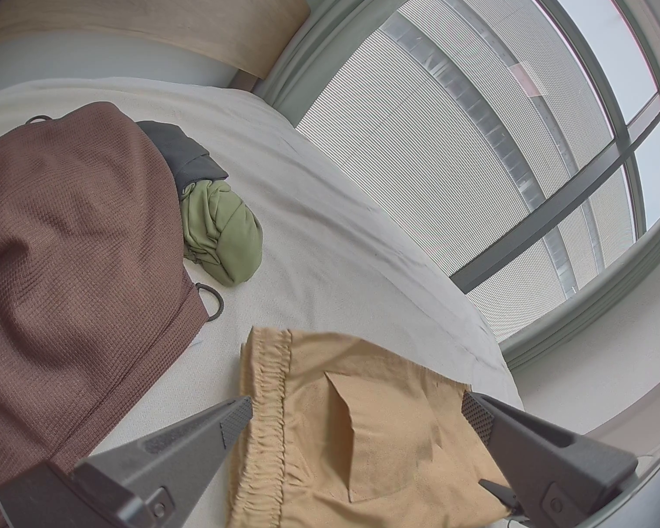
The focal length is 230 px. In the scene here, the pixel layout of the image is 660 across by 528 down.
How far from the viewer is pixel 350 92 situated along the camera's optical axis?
37.80 inches

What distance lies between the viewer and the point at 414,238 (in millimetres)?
1309

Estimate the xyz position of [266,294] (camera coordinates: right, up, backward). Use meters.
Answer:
(-0.075, -0.034, -0.261)

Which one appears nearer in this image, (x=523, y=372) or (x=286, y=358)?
(x=286, y=358)

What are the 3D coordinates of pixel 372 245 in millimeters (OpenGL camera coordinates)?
(110, 49, -585)

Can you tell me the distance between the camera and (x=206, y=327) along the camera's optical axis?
19.0 centimetres

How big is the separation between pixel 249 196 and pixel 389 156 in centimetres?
96.6

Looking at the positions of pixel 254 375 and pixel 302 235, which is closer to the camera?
pixel 254 375

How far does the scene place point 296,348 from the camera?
17.7cm

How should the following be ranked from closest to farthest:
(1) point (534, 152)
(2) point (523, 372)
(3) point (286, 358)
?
(3) point (286, 358)
(1) point (534, 152)
(2) point (523, 372)

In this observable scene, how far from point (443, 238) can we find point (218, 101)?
1299 mm

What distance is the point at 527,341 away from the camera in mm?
1258

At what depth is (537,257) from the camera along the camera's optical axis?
3.629 feet

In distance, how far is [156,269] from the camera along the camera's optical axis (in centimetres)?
15.5

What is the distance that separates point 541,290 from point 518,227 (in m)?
0.532

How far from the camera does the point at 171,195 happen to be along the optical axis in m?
0.196

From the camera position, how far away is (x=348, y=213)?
0.641 metres

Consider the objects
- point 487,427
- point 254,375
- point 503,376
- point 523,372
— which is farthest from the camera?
point 523,372

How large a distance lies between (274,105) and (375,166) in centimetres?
57.6

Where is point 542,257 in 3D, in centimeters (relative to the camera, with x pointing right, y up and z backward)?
(138.1, 7.3, -109.9)

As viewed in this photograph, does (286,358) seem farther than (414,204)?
No

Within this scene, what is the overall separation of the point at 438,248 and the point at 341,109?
38.25 inches

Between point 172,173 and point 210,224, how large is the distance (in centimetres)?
7.0
